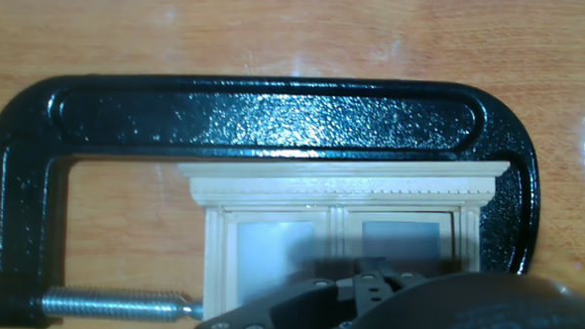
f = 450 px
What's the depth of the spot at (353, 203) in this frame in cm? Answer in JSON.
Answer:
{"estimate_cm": 23.2}
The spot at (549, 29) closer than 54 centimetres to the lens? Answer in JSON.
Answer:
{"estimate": true}
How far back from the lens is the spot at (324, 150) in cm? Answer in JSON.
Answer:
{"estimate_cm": 24.2}
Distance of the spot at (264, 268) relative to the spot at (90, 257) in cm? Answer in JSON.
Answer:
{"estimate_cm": 10.2}
